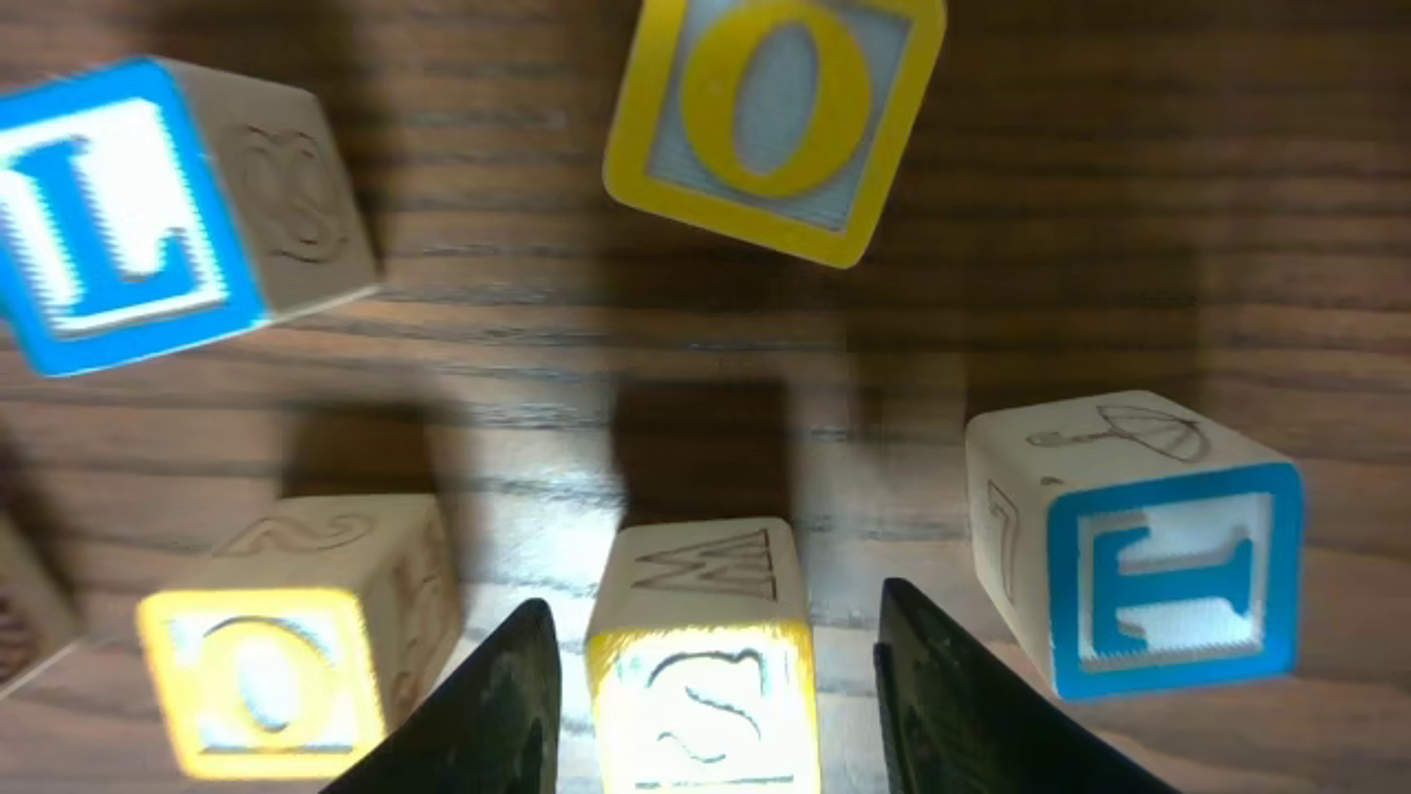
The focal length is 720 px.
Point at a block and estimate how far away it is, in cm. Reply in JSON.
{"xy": [1134, 506], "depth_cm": 8.5}
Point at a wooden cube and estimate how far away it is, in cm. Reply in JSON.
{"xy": [300, 636], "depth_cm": 9.4}
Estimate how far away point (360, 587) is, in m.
0.094
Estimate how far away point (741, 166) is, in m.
0.076
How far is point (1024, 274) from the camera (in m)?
0.108
